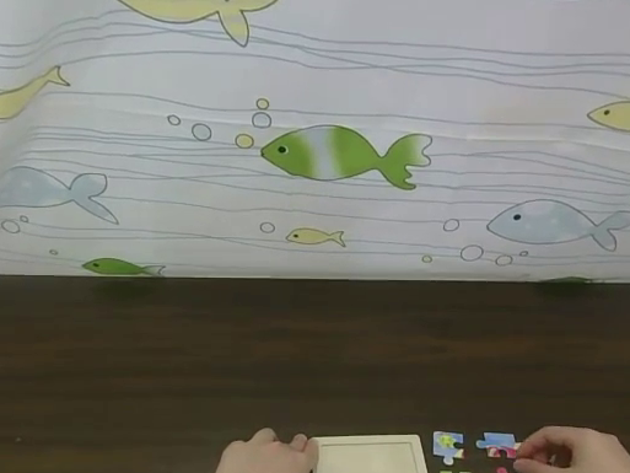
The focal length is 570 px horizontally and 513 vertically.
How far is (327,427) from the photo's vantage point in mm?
557

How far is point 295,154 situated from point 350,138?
60 mm

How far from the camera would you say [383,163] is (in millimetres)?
619

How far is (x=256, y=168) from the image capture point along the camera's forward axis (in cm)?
62.2

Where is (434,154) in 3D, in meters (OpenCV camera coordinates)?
(0.124, -0.093, 0.612)

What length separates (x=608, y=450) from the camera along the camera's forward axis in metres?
0.447

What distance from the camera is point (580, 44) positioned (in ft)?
1.774

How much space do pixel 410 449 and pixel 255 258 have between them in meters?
0.319

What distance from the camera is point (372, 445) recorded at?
542 millimetres

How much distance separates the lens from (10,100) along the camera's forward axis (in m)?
0.543

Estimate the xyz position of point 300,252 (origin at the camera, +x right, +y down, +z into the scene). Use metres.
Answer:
(-0.018, 0.022, 0.710)

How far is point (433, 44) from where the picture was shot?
1.767 ft

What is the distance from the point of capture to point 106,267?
0.738 m

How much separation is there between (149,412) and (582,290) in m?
0.602

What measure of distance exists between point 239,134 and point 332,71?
11.5cm

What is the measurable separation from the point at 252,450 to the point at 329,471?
10.5cm

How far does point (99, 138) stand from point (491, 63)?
39.0cm

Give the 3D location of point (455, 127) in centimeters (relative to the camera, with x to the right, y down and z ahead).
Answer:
(14.1, -11.9, 59.5)
